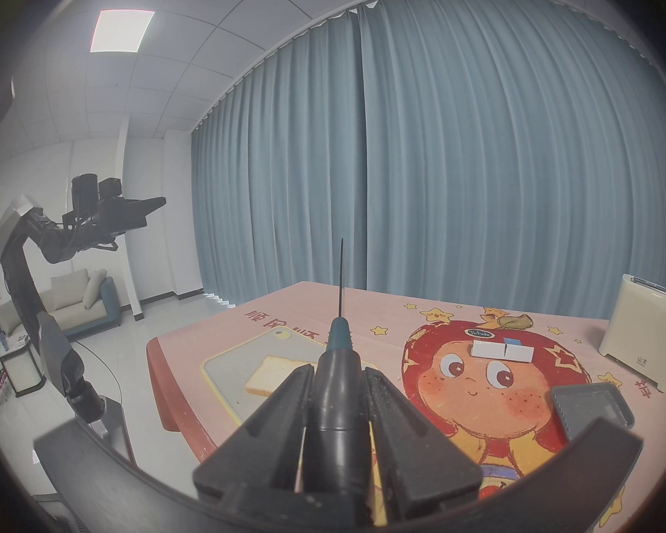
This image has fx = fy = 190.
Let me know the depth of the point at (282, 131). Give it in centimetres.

132.7

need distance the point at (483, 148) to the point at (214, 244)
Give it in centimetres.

286.5

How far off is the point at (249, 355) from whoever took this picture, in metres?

0.313

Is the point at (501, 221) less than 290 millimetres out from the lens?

no

